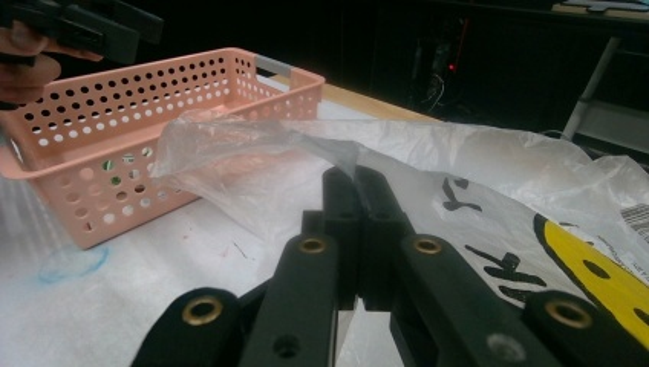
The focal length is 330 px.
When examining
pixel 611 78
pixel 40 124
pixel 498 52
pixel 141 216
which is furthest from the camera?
pixel 498 52

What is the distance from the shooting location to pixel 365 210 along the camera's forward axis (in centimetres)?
8.5

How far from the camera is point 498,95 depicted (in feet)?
5.505

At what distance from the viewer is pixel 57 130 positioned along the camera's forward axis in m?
0.381

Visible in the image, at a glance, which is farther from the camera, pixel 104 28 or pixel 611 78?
pixel 611 78

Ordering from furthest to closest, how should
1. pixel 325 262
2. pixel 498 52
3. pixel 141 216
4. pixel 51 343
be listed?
pixel 498 52
pixel 141 216
pixel 51 343
pixel 325 262

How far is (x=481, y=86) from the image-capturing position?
1.756 meters

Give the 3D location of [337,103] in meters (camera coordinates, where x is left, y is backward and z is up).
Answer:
(-0.023, -0.543, 0.133)

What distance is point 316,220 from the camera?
0.086 meters

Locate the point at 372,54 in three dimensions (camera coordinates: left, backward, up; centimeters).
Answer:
(-20.5, -137.2, 54.1)

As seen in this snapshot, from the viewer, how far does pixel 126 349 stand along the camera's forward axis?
0.664 ft

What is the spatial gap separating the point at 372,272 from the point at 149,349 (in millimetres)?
49

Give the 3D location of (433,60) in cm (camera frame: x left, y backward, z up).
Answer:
(-60.0, -179.3, 67.5)

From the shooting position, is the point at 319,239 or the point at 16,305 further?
the point at 16,305

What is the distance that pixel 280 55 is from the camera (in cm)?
135.4

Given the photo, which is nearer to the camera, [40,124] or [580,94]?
[40,124]

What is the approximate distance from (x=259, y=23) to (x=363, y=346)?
1.258 meters

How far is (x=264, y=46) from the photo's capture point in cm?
126.9

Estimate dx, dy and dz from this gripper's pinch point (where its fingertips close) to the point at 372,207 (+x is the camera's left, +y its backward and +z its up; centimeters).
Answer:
(-0.3, 2.9, 0.3)

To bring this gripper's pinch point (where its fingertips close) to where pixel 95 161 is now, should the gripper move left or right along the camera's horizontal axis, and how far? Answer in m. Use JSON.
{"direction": "left", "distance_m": 0.173}

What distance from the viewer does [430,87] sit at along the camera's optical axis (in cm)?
184.6

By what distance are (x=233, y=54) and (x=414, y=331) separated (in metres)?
0.486

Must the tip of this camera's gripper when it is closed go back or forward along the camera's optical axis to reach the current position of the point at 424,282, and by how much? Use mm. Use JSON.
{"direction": "back", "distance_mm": 52}

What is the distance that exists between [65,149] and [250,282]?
315 millimetres

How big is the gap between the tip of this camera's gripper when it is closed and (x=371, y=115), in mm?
421

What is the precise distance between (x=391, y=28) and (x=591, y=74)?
79.7cm
